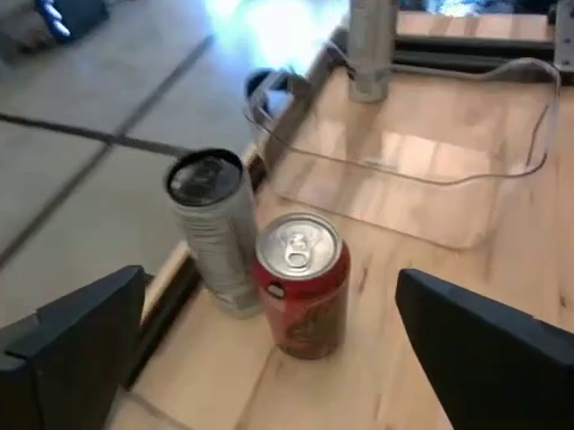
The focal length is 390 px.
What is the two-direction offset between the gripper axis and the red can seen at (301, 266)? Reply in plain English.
It's 2.9 centimeters right and 5.4 centimeters down.
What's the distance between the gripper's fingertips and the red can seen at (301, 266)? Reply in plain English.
My estimate: 13.4 centimeters.
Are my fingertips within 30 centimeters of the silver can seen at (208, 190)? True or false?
true
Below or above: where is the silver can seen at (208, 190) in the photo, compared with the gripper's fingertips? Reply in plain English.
The silver can seen at (208, 190) appears above the gripper's fingertips in the photo.
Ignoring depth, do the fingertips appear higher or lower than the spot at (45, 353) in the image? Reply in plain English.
The fingertips are higher in the image.
